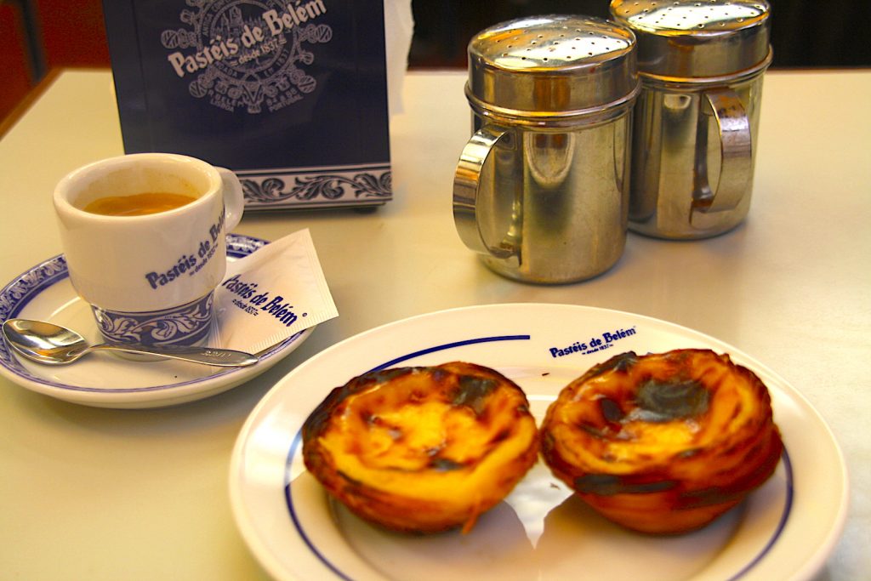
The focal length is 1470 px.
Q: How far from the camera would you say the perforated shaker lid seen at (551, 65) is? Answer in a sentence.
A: Judging by eye, the perforated shaker lid seen at (551, 65) is 560 mm from the camera.
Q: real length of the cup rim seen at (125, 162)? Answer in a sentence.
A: The span of the cup rim seen at (125, 162) along its longest direction is 63 mm.
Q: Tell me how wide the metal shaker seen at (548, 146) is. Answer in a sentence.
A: To fit around the metal shaker seen at (548, 146), the fingers should spread 63 mm.
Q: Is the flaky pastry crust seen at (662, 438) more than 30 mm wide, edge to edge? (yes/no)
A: Yes.
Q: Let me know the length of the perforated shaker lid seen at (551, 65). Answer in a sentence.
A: Taking its longest dimension, the perforated shaker lid seen at (551, 65) measures about 64 mm.
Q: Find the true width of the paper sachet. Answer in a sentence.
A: Width-wise, the paper sachet comes in at 50 mm.
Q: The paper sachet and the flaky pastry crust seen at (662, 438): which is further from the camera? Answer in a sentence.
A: Comparing the flaky pastry crust seen at (662, 438) and the paper sachet, the more distant object is the paper sachet.
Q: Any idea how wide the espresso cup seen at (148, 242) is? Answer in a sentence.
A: Side to side, the width of the espresso cup seen at (148, 242) is about 65 mm.
